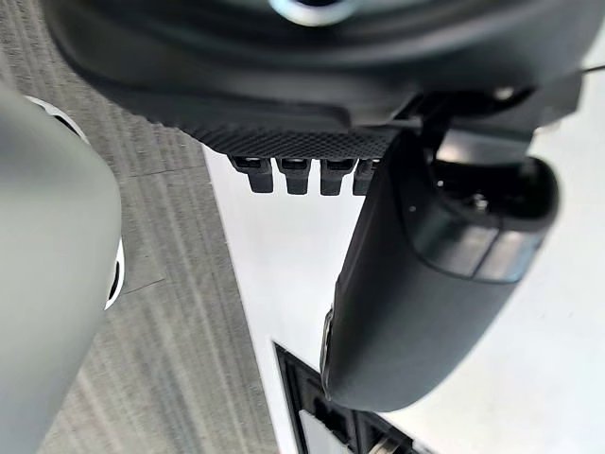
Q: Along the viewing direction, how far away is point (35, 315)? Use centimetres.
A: 11.6 cm.
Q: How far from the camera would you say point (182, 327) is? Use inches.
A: 24.7 in.
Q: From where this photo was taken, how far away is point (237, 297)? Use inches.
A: 27.7 in.
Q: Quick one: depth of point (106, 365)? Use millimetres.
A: 540 mm.
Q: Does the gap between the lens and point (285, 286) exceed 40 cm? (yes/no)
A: Yes.
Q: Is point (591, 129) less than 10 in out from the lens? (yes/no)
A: Yes.
